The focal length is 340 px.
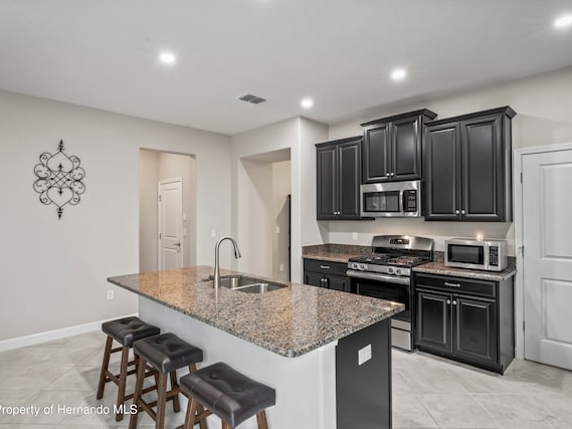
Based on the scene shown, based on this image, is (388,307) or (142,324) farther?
(142,324)

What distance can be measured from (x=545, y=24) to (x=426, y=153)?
147 cm

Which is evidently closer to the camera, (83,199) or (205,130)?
(83,199)

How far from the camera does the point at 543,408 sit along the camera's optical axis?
2.53 metres

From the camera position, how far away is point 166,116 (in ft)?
14.9

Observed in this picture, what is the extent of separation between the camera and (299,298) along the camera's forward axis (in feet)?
7.19

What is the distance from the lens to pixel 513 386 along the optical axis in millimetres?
2851

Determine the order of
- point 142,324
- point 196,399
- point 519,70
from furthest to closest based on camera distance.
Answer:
point 519,70 → point 142,324 → point 196,399

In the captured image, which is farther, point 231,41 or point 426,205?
point 426,205

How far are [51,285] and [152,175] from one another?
314 cm

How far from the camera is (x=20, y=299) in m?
3.63

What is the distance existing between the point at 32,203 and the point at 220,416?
11.7 ft

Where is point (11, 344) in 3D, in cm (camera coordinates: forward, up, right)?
(354, -140, -297)

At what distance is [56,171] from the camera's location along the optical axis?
390 cm

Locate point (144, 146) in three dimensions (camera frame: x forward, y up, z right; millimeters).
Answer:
(4688, 966, -2005)

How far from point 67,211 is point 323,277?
326cm

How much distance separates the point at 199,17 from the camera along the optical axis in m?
2.32

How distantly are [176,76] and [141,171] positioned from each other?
11.9 feet

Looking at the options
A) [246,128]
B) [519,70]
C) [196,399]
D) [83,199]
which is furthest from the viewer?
[246,128]

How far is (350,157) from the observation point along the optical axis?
4.44 meters

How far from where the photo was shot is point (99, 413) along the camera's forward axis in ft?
7.92

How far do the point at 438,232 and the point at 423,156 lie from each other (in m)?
0.93

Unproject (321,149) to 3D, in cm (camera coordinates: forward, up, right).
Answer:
(474, 92, 49)
